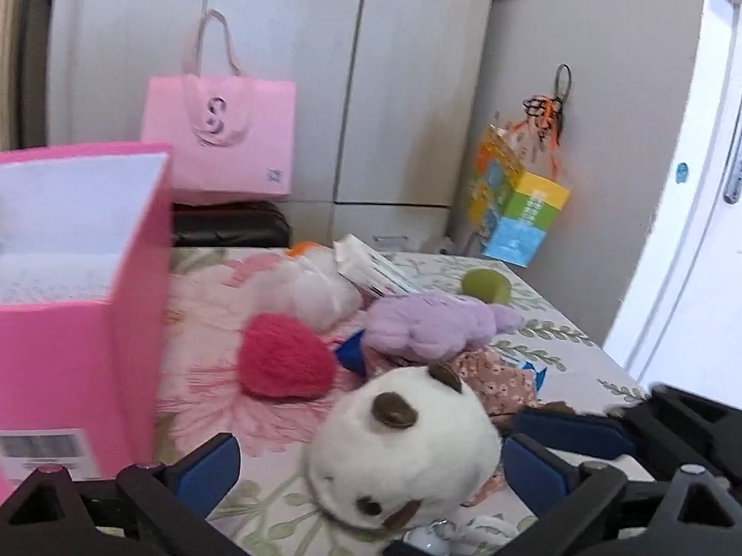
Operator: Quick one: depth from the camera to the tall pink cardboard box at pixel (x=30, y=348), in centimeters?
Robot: I'd say 12.0 cm.
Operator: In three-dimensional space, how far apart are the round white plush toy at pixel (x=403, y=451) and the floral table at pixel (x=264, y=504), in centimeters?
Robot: About 7.9 cm.
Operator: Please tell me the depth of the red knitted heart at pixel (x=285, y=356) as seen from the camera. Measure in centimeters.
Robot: About 25.2 cm.
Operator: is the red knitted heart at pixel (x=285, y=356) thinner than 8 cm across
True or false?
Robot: True
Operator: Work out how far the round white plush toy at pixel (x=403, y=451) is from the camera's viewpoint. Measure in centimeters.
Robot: I'd estimate 16.6 cm.
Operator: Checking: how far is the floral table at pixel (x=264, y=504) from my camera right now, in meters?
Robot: It's roughly 0.199 m from the lens.
